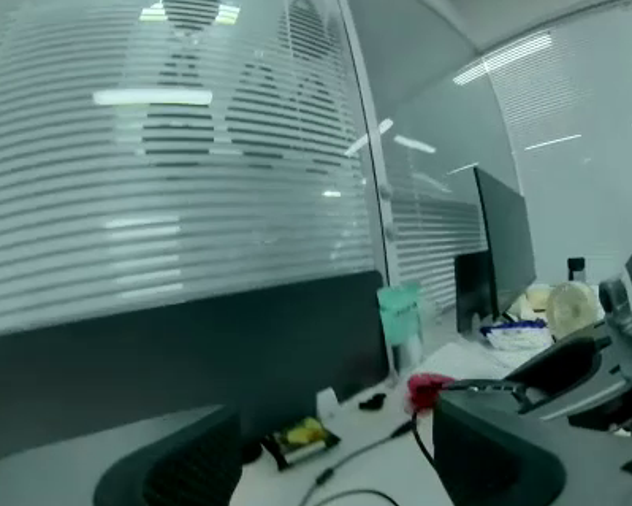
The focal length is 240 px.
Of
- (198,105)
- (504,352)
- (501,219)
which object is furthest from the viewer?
(501,219)

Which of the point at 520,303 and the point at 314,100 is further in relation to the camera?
the point at 520,303

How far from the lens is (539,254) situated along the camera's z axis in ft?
3.847

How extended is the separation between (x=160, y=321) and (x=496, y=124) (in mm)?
1868

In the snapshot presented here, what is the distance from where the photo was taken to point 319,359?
0.388 metres

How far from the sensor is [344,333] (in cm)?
42.1

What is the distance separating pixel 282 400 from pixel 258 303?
166 mm

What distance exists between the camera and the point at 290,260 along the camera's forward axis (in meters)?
0.453

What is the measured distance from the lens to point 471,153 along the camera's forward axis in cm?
92.3

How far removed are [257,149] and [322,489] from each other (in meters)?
0.557

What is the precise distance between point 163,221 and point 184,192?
0.057 metres

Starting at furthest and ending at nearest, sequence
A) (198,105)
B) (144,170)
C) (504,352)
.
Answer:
(504,352)
(198,105)
(144,170)

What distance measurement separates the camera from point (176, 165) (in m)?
0.374

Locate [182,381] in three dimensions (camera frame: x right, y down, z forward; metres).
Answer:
(-0.188, 0.170, 0.282)

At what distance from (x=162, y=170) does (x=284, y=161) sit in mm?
220

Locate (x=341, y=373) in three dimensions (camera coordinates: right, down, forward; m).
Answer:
(0.045, 0.224, 0.407)

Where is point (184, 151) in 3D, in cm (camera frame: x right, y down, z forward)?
(-22.3, -17.6, 38.0)

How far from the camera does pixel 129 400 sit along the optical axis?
9.50 inches

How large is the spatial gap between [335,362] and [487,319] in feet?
2.306

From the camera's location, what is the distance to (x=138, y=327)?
0.880ft

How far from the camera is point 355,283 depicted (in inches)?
17.65

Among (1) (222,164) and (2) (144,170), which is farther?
(1) (222,164)

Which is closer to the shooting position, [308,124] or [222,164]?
[222,164]
